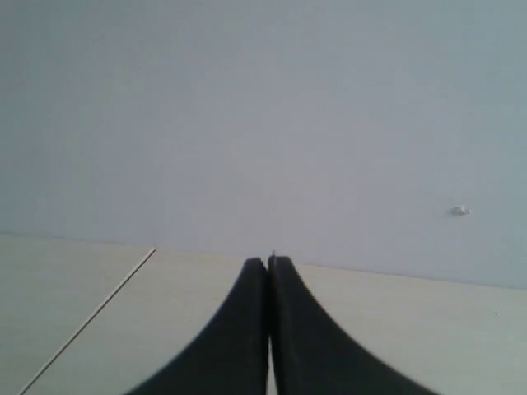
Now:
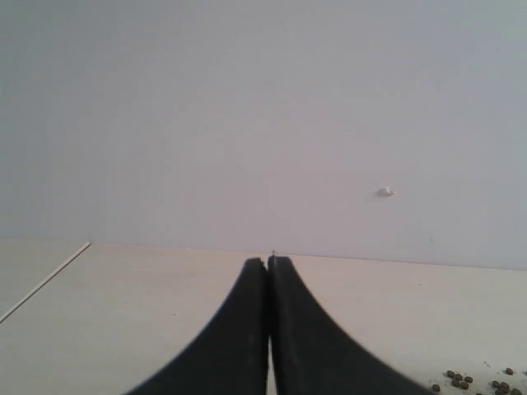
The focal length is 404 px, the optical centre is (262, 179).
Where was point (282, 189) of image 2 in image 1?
[343, 204]
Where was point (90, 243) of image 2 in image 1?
[154, 248]
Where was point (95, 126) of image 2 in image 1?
[158, 139]
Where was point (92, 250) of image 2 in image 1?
[157, 256]
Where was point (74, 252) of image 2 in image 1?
[140, 258]
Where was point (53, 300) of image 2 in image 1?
[122, 312]
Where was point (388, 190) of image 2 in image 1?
[463, 209]
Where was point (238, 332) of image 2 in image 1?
on the gripper
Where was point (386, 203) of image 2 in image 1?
[459, 222]
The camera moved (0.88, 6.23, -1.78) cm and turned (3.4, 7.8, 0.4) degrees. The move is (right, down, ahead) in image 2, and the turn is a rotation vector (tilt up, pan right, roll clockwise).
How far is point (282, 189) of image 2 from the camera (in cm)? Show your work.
In image 1: (343, 204)
Lens distortion: small
Corrected for the turn = (343, 204) rotated by (-3.4, -7.8, -0.4) degrees = (287, 227)
Disparity in y = 227 - 189 = 38 px
Pixels from centre = 227 - 179 = 48 px
Depth = (focal length · move down - pixels from centre · move ahead) / disparity = (404 · 6.23 - 48 · (-1.78)) / 38 = (2516.92 - (-85.44)) / 38 = 2602.36 / 38 = 68.5 cm
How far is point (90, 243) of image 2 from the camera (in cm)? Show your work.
In image 1: (154, 248)
Lens distortion: small
Corrected for the turn = (154, 248) rotated by (-3.4, -7.8, -0.4) degrees = (91, 278)
Disparity in y = 278 - 243 = 35 px
Pixels from centre = 278 - 179 = 99 px
Depth = (focal length · move down - pixels from centre · move ahead) / disparity = (404 · 6.23 - 99 · (-1.78)) / 35 = (2516.92 - (-176.22)) / 35 = 2693.14 / 35 = 76.9 cm
